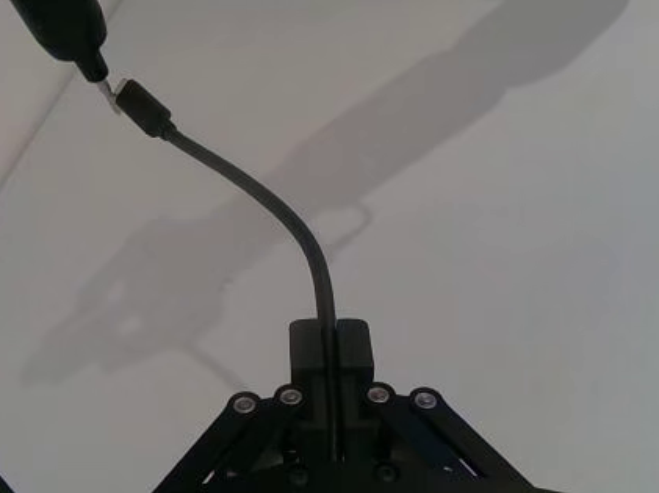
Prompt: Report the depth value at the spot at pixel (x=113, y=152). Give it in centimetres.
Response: 47.4

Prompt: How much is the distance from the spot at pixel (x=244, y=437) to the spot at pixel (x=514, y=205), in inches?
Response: 8.3

